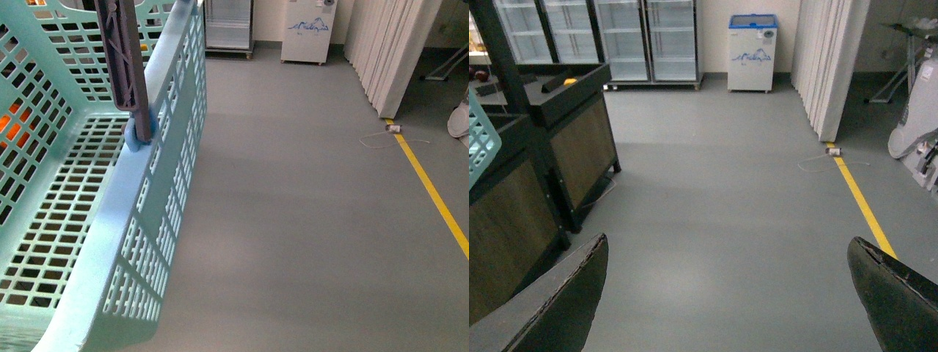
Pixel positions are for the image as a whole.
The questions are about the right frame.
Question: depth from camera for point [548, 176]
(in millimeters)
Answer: 1279

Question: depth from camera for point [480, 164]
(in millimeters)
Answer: 411

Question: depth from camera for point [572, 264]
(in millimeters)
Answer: 81

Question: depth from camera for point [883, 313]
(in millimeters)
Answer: 83

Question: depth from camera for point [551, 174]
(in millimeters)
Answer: 1280

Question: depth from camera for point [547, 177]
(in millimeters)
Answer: 1277

